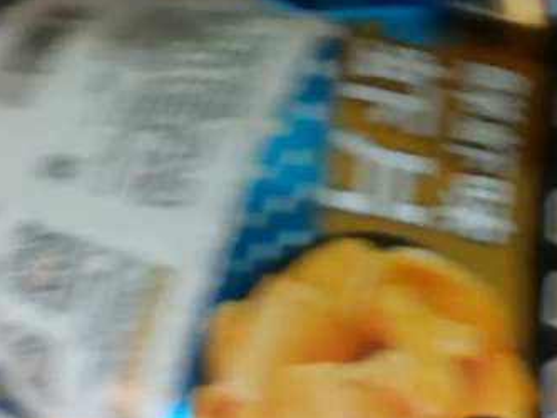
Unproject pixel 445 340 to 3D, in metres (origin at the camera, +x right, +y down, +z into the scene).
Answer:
(0.031, 0.024, 0.185)

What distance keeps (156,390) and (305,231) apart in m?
0.04

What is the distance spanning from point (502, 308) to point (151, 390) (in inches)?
2.89

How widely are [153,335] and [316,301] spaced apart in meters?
0.04

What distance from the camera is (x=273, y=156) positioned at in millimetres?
206

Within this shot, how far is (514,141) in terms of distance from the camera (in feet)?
0.63

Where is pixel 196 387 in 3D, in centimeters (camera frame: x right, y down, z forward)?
(-1.6, 3.6, 20.3)

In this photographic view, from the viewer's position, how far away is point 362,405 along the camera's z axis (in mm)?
188

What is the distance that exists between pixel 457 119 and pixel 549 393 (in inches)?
2.17

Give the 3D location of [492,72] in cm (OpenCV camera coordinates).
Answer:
(4.2, -2.7, 20.0)

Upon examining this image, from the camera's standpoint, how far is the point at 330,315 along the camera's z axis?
19.3 centimetres

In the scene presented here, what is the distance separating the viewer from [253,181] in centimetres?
20.5

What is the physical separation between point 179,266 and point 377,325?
0.144 ft

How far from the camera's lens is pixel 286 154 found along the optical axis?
8.07 inches

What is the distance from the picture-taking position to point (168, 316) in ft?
0.68

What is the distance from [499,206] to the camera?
7.44 inches

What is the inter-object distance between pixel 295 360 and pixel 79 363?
0.05 meters

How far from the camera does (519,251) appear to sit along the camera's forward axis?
185mm
